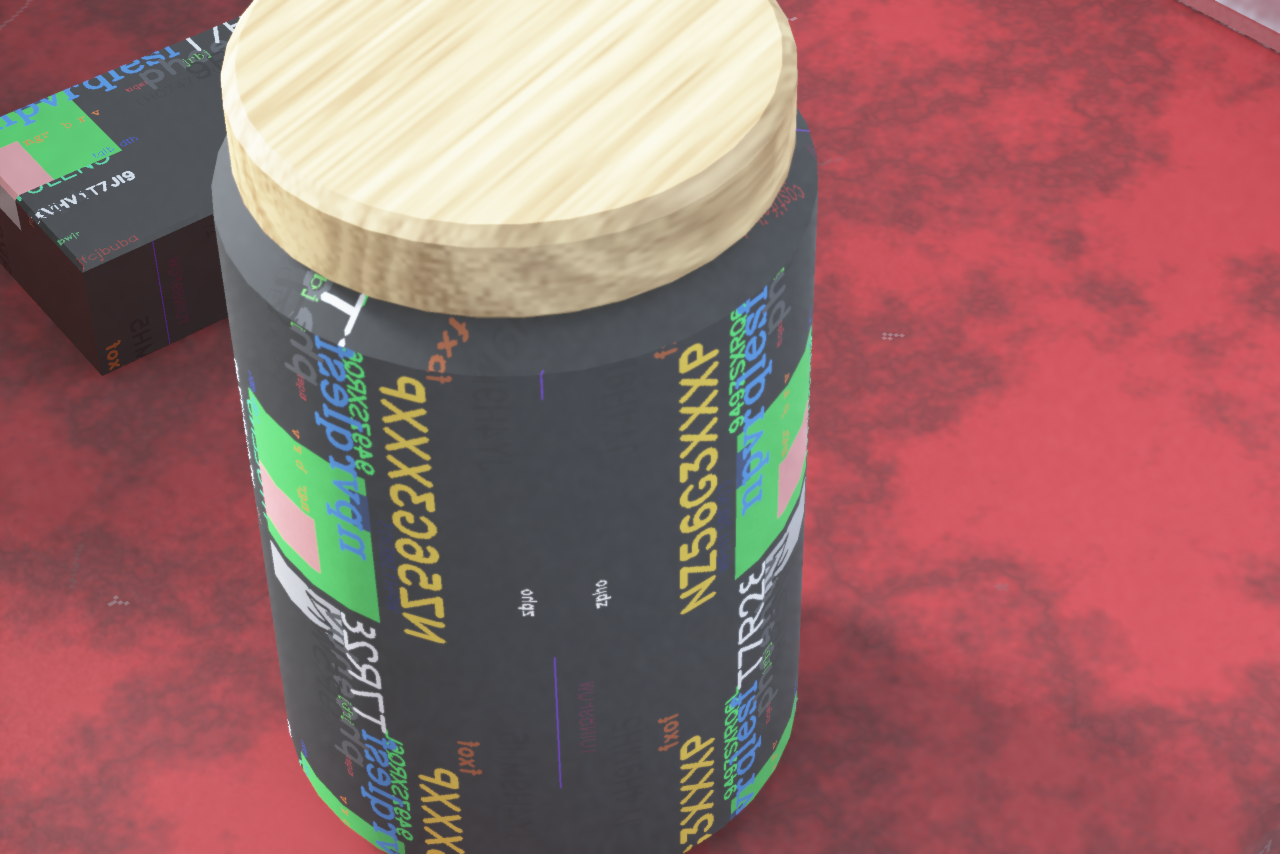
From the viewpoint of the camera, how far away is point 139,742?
1.500 feet

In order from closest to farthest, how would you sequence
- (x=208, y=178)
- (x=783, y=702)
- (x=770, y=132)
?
(x=770, y=132) → (x=783, y=702) → (x=208, y=178)

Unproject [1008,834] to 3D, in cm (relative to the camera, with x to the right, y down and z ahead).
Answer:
(5.6, 6.2, 44.2)

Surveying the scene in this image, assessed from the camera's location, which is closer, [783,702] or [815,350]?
[783,702]

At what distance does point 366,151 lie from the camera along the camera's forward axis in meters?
0.36

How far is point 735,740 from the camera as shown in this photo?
0.42 meters

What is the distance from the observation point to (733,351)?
0.37m

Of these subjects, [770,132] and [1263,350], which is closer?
[770,132]

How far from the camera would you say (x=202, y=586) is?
48.1 centimetres

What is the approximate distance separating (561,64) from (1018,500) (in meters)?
0.16

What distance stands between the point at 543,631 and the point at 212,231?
15.3 centimetres

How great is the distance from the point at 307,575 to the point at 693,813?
71 mm

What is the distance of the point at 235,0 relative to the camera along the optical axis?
1.972 ft

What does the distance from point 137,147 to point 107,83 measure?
2.1 cm

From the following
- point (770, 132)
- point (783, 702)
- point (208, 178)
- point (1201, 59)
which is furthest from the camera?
point (1201, 59)

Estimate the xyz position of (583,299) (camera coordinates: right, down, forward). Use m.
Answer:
(-0.007, -0.016, 0.353)

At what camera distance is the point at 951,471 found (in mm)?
499

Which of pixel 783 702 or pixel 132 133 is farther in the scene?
pixel 132 133

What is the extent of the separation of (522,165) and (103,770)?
5.85 inches

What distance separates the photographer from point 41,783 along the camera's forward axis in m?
0.45

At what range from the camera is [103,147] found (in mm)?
524

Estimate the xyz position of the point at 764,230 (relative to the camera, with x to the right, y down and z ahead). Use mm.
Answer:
(16, -25, 370)

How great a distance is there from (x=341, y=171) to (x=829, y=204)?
211 millimetres
